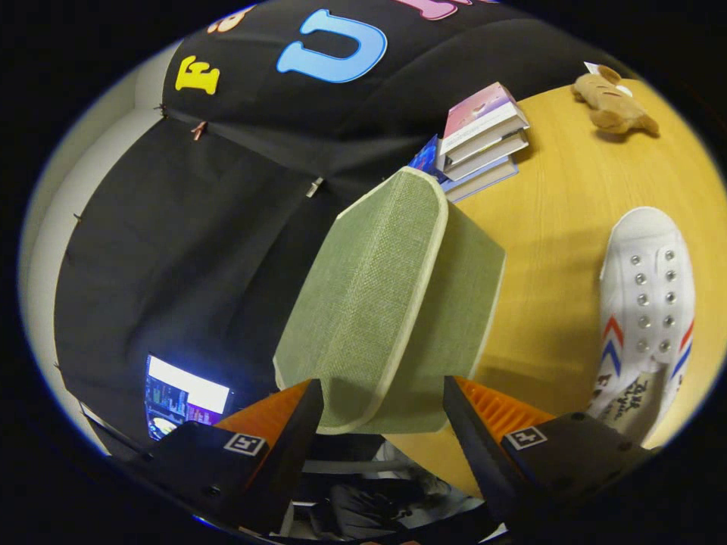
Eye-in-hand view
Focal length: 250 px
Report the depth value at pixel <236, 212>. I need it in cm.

89.3 cm

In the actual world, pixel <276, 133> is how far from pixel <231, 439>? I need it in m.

1.137 m

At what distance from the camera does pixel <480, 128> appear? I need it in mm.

280 mm

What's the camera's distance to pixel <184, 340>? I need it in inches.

29.6 in

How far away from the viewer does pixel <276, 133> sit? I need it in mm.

855 mm

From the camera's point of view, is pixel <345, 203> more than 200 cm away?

No

